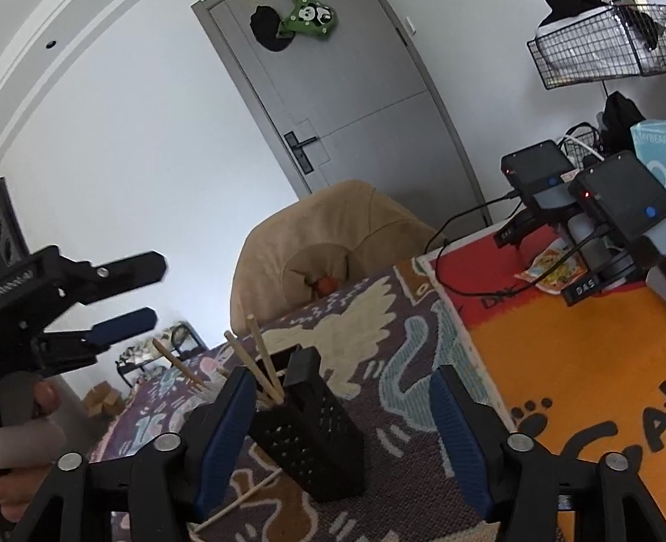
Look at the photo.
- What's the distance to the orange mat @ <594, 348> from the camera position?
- It's 0.26 meters away.
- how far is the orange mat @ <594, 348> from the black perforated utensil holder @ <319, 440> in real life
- Best guess: 0.26 meters.
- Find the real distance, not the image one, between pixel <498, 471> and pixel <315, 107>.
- About 1.79 meters apart.
